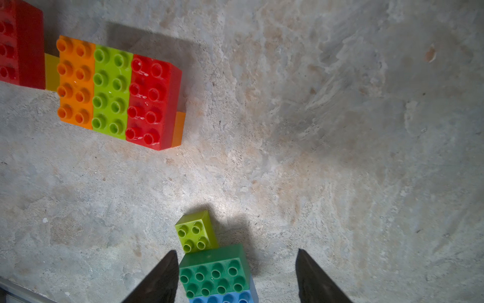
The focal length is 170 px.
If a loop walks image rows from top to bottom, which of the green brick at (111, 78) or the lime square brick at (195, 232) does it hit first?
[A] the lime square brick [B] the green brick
B

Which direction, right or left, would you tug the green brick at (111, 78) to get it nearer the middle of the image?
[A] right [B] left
A

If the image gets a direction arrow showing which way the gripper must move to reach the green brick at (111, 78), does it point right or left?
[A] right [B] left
B

